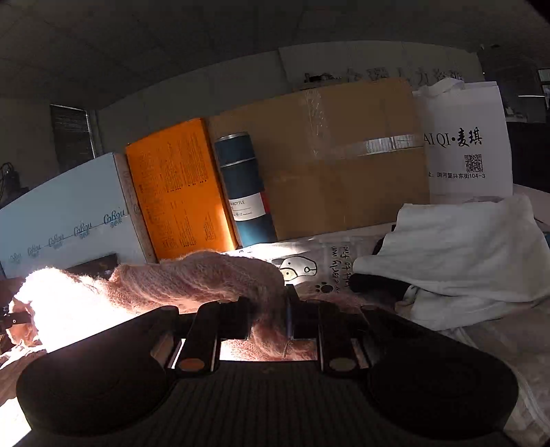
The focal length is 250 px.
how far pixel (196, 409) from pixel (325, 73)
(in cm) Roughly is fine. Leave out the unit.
436

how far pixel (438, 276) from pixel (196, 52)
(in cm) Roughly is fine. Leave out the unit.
384

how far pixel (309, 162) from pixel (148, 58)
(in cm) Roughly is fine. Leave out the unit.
341

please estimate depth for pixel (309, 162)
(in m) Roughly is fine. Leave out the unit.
0.45

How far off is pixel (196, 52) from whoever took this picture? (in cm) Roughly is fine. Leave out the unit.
287

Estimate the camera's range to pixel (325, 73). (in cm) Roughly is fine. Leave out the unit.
347

